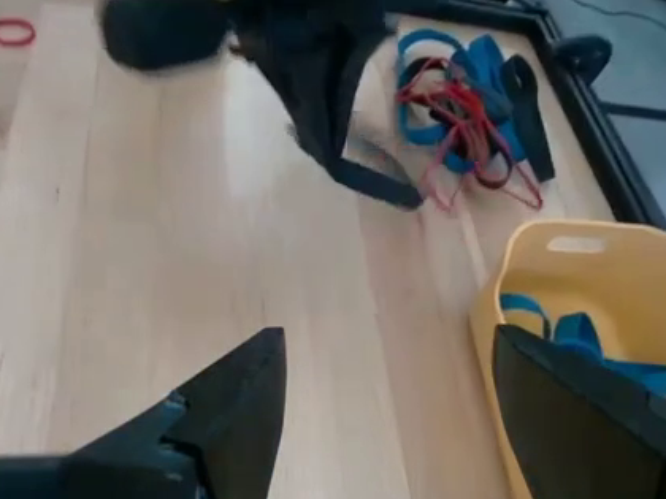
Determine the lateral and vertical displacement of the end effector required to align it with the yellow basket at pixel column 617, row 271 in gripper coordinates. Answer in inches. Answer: Right: 7.2 inches, then down: 2.8 inches
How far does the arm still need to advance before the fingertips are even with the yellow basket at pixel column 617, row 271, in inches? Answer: 9.1 inches
